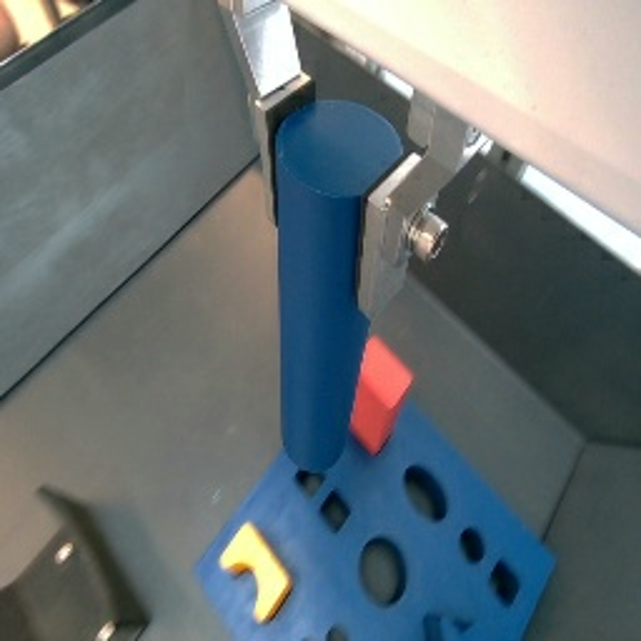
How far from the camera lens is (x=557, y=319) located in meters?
0.400

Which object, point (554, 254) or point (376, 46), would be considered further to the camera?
point (554, 254)

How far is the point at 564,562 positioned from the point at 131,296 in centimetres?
53.3

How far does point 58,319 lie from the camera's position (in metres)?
0.476

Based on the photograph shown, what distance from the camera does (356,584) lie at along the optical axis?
33.8 centimetres

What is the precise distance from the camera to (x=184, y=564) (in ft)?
1.284

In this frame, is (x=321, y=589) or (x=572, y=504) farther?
(x=572, y=504)

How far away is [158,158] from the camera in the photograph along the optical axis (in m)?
0.523

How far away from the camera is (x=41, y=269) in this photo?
1.525 feet

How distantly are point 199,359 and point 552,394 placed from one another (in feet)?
1.348

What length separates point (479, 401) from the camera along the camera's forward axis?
1.471 ft

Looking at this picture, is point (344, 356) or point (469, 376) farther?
point (469, 376)

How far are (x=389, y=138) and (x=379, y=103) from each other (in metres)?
0.354

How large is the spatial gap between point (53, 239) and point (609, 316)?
0.606 m

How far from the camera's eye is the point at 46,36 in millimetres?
459

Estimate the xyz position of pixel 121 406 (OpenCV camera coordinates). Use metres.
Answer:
(-0.224, 0.076, 0.453)

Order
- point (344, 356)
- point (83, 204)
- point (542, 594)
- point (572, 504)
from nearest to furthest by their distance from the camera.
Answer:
1. point (344, 356)
2. point (542, 594)
3. point (572, 504)
4. point (83, 204)

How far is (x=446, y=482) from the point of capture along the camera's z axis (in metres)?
0.368

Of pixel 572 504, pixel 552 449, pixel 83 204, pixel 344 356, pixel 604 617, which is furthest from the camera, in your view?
pixel 83 204

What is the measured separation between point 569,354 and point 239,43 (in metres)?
0.418

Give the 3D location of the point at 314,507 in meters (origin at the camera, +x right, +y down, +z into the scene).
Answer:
(0.001, 0.130, 0.362)

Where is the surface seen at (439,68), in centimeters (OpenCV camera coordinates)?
(2.3, -3.4, 7.1)

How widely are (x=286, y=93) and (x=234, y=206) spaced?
17.76 inches
